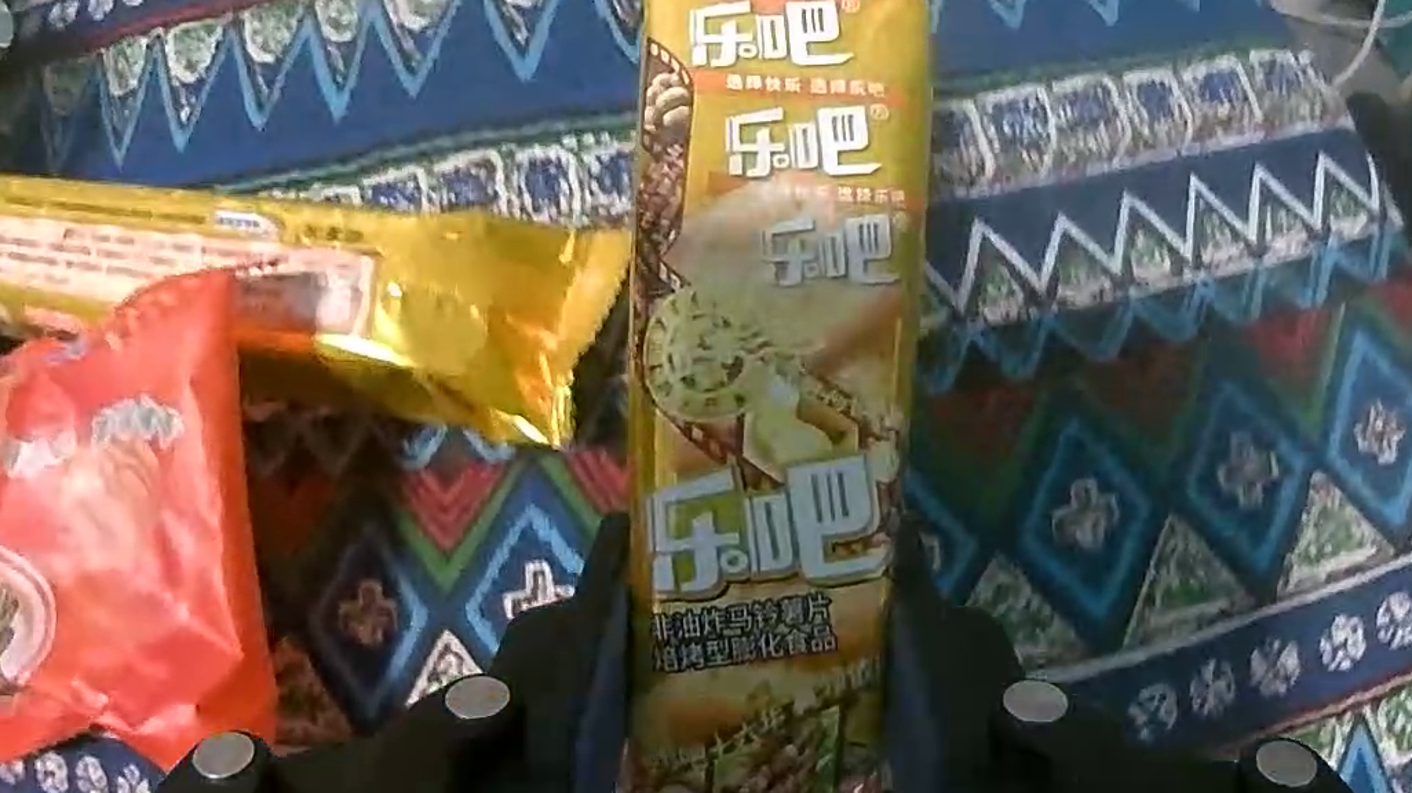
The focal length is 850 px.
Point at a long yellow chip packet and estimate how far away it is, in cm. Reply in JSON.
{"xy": [781, 161], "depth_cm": 10.0}
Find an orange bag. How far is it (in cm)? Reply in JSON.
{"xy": [70, 510], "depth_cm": 11.0}
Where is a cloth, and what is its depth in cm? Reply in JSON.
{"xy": [1195, 467], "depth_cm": 15.6}
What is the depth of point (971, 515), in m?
0.160
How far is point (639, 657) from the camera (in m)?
0.097
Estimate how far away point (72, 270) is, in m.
0.140
